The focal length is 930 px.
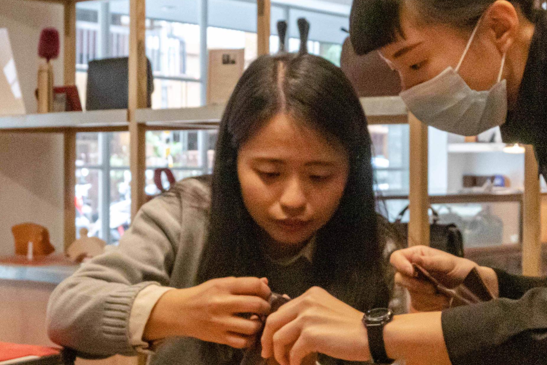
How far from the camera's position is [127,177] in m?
8.34

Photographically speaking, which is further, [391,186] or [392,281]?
[391,186]

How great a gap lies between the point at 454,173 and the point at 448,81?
9686mm

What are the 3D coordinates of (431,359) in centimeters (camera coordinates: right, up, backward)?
(18, -20, -104)

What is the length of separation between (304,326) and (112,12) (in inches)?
292

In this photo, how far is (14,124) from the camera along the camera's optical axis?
129 inches

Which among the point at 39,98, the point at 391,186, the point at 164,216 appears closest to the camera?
the point at 164,216

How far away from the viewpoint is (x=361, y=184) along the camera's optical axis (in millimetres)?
1696

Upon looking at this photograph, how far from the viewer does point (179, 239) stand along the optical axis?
1.81 meters

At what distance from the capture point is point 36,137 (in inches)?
147

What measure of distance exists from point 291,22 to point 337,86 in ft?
26.3

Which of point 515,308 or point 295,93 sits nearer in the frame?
point 515,308

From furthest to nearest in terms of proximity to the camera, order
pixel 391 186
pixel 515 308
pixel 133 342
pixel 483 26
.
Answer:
1. pixel 391 186
2. pixel 133 342
3. pixel 483 26
4. pixel 515 308

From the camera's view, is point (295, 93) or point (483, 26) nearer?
point (483, 26)

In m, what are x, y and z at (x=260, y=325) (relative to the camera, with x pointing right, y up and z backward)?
(-0.02, -0.21, -1.38)

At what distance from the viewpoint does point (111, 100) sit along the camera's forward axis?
3133 mm

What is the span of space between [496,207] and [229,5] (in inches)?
149

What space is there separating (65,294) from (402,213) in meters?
1.51

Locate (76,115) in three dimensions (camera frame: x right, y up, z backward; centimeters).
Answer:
(-64, 22, -309)

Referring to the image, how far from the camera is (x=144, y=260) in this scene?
1.75m

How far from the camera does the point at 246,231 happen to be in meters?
1.71

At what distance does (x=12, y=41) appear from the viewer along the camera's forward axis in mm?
3711

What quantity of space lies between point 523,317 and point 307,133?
0.71 metres
